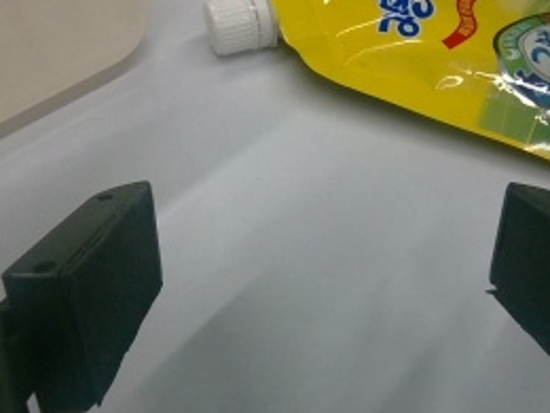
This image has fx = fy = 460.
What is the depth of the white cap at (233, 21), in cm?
16.0
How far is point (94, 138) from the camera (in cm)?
14.6
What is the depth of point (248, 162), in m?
0.144
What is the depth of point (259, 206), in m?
0.135
